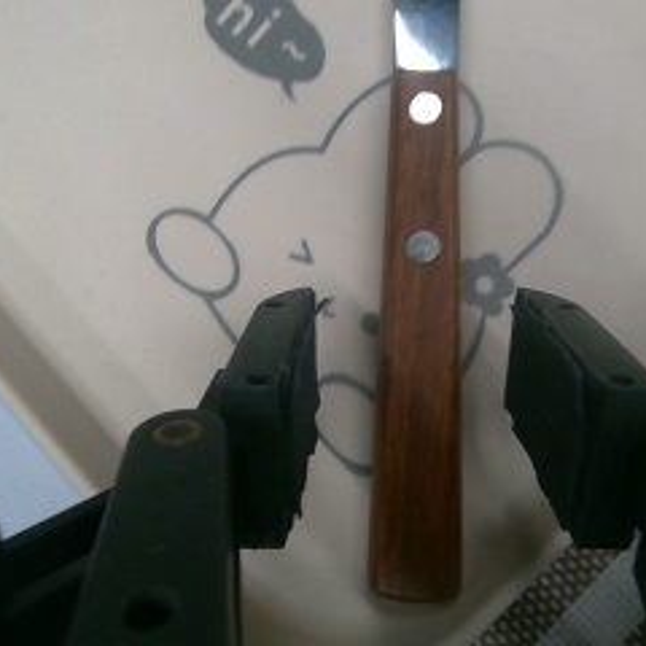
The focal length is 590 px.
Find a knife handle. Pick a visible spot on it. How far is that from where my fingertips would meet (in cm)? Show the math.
Where the fingertips would meet: pixel (413, 357), depth ≈ 11.2 cm
Knife handle: pixel (413, 523), depth ≈ 8.8 cm
Forward = object depth − fingertip depth = 8.8 − 11.2 = -2.4 cm
Right of the fingertips ≈ -0.2 cm
Down from the fingertips ≈ 2.4 cm
Total distance = √(forward² + right² + down²) = √((-2.4)² + (-0.2)² + 2.4²) = 3.4 cm
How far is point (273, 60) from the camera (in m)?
0.12
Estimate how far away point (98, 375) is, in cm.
11.5
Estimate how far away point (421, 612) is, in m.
0.10
